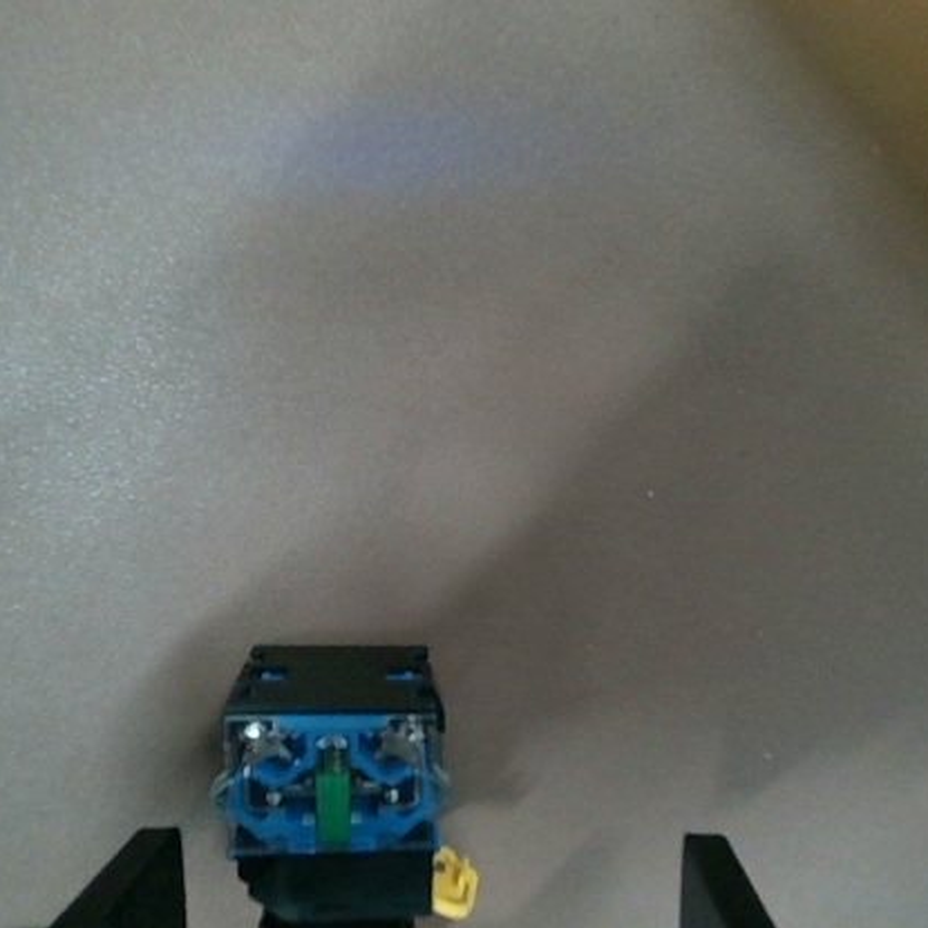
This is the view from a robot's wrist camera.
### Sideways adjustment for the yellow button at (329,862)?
1.7 cm left.

